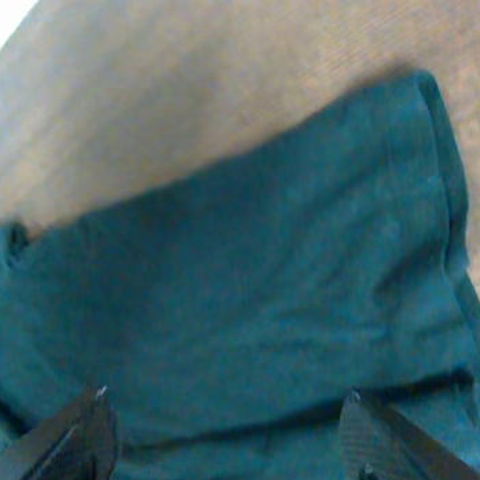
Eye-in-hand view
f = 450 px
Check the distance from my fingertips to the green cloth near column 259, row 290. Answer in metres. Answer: Around 0.187 meters, I'd say.
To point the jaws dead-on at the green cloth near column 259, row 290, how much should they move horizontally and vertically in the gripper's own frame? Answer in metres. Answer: Move the gripper 0.020 meters to the right and 0.071 meters down.
